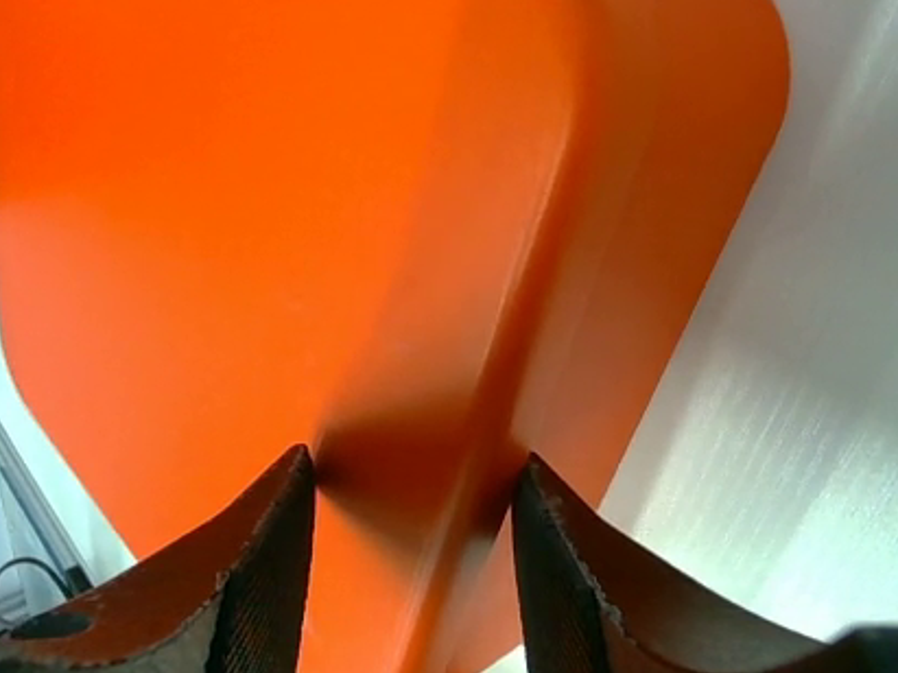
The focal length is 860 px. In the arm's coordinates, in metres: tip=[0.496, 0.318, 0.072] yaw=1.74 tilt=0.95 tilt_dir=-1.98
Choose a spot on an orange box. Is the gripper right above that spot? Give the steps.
Orange box: at (374, 134)
Spot straight below the gripper: (413, 460)
Gap right in the picture ≈ 0.005 m, ignoring height (the point only appears left of the landing spot because of the viewpoint)
Gap up in the picture ≈ 0.057 m
Picture right, in the arm's axes = (cos(yaw), sin(yaw)) = (cos(1.74), sin(1.74)) = (-0.168, 0.986)
Picture up, in the arm's axes = (-sin(yaw), cos(yaw)) = (-0.986, -0.168)
Move = gap right × picture right + gap up × picture up = 0.005 × (-0.168, 0.986) + 0.057 × (-0.986, -0.168) = (-0.057, -0.005) m
New position = tip + move = (0.496, 0.318) + (-0.057, -0.005) = (0.439, 0.313) m
Length of the move = √((-0.057)² + (-0.005)²) = 0.057 m
Lined up (within 0.02 m)? 0.057 ≥ 0.02, so no
